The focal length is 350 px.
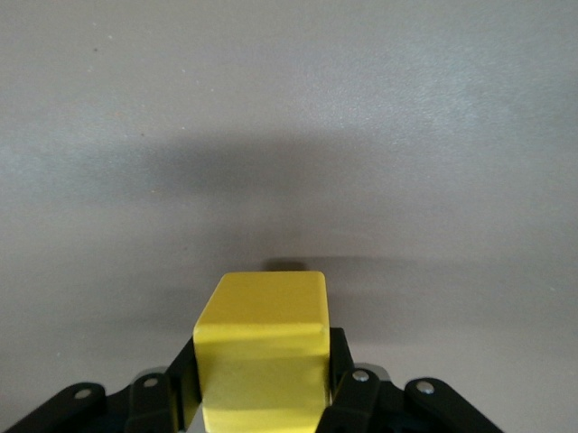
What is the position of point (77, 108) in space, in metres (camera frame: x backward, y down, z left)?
(-0.186, -0.059, 0.115)

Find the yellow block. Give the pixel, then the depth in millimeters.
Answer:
(262, 347), 135 millimeters

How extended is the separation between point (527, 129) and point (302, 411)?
16.4cm

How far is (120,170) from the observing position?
19.2 centimetres

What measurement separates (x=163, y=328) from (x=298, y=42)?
0.178 m

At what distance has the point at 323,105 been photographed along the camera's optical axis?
0.173 metres

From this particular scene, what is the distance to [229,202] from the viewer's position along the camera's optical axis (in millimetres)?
190

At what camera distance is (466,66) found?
0.531 ft

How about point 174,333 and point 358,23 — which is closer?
point 358,23

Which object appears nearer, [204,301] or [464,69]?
[464,69]

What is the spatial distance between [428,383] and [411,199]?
0.317 ft

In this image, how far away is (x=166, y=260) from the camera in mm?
201

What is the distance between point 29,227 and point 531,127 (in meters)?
0.278

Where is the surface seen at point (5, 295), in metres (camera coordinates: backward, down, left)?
(-0.219, 0.049, 0.180)

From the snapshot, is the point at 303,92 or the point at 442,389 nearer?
the point at 442,389

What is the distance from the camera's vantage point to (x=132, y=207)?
7.73 inches

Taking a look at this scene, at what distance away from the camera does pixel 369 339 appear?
199mm

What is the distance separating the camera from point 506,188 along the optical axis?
0.172 m
